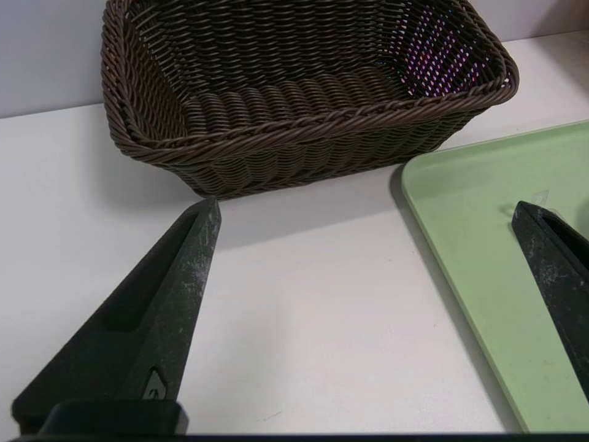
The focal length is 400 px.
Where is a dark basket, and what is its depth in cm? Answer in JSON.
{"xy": [273, 94], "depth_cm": 40.5}
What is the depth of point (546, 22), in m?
0.504
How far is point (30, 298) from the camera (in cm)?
28.9
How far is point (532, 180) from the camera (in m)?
0.370
